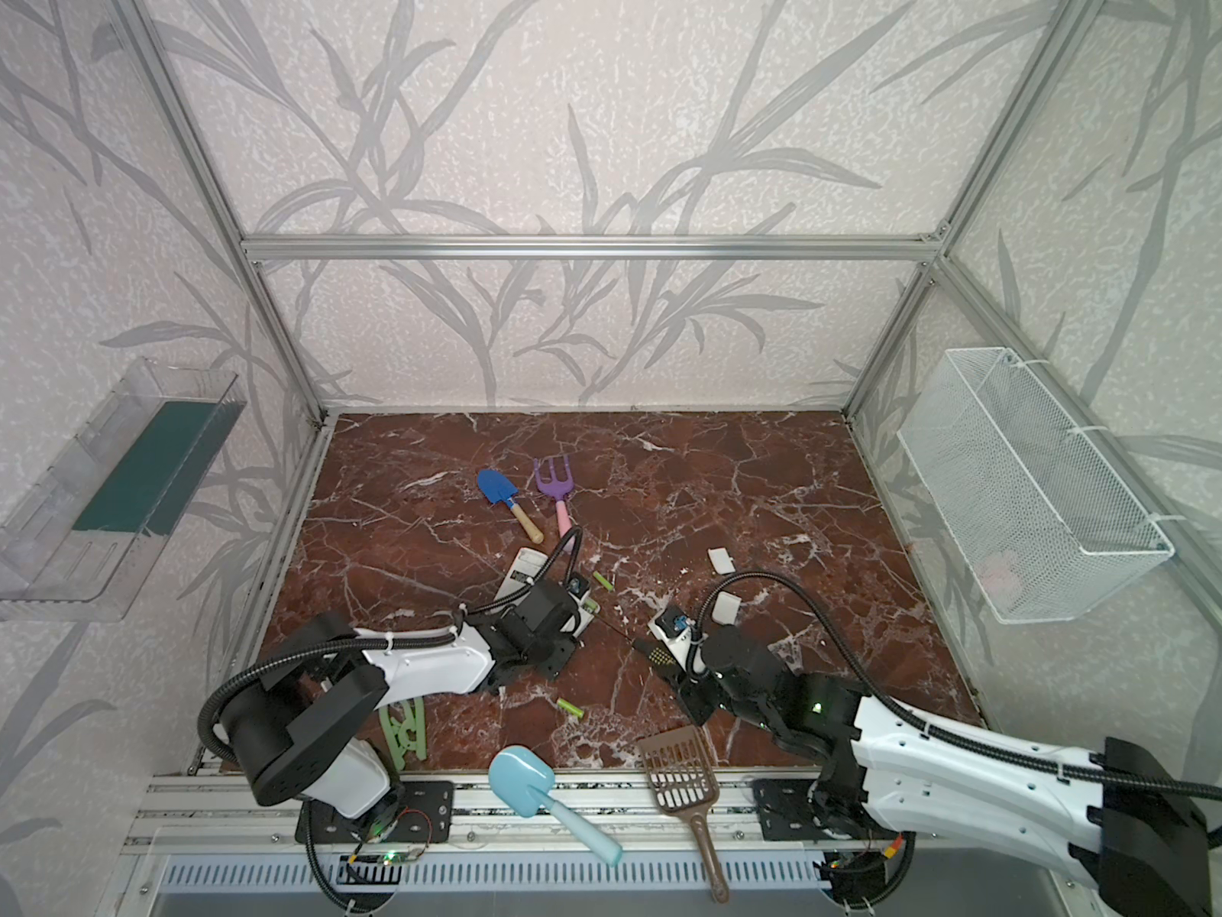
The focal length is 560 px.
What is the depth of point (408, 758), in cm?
80.0
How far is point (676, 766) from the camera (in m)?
0.795
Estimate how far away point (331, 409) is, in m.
1.282
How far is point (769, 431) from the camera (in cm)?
121.7
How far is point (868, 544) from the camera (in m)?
1.035
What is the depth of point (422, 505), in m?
1.089
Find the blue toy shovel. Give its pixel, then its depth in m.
(496, 487), 1.126 m
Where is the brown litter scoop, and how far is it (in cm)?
(680, 764), 79.7 cm
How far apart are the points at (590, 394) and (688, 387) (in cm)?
21.9
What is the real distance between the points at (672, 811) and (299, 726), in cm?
53.6
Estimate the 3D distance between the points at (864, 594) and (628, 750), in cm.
49.4
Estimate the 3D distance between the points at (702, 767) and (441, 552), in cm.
54.7
